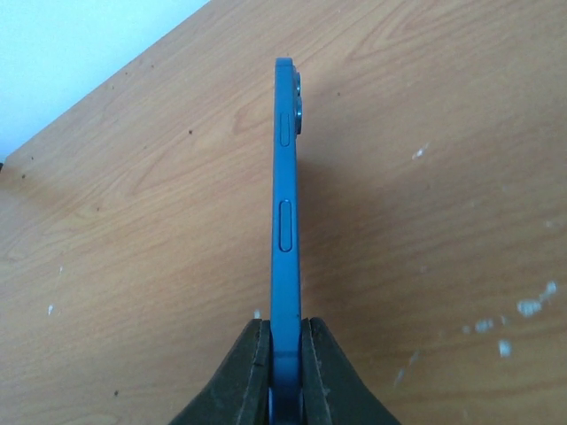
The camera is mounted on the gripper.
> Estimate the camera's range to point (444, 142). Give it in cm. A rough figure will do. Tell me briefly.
16 cm, roughly.
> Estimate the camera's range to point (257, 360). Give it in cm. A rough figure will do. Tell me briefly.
7 cm, roughly.
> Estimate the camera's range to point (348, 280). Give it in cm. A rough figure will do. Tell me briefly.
16 cm, roughly.
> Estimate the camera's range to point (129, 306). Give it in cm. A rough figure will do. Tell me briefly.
23 cm, roughly.
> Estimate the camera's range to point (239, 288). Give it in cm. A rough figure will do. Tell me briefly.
19 cm, roughly.
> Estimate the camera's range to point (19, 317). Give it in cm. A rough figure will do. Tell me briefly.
30 cm, roughly.
